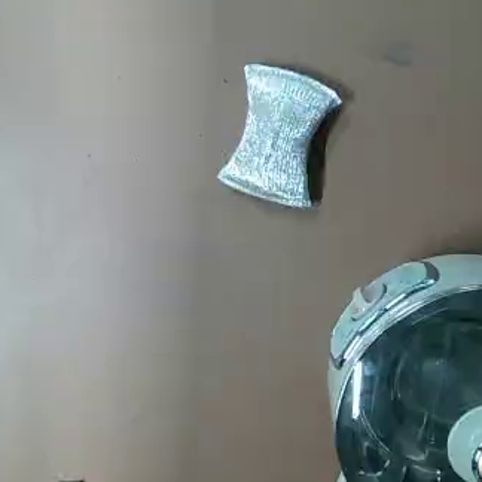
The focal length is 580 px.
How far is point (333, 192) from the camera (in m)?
0.561
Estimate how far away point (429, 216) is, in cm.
56.1
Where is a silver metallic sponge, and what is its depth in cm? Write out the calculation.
Location: (287, 103)
Endpoints: (260, 197), (296, 74)
Size in pixels = √((296 - 260)² + (197 - 74)²) = 128 px
True size ≈ 11.8 cm
Depth = focal length × true size / size in pixels = 580 × 11.8 / 128 = 53.5 cm
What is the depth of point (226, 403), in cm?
61.7
